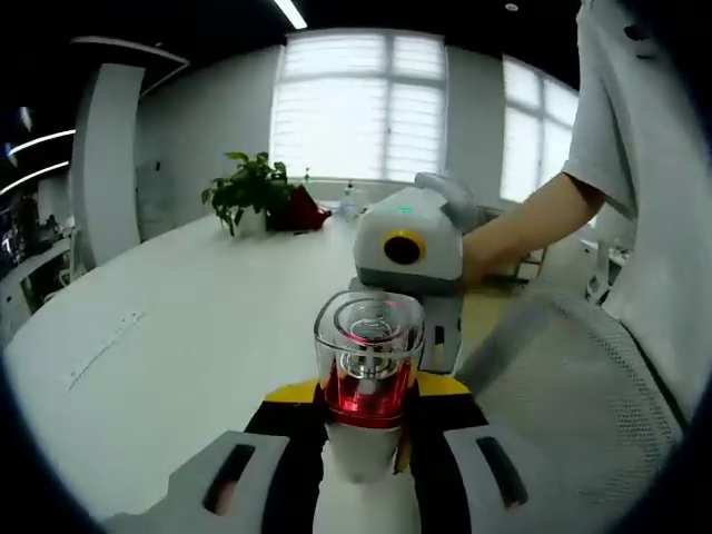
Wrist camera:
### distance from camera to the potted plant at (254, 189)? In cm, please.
77.8

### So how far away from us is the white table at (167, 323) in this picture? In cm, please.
34.4

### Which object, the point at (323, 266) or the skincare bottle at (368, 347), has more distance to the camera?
point at (323, 266)

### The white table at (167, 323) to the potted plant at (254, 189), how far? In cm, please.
59.0

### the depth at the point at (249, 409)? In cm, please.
23.0

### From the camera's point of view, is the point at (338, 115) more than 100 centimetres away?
Yes

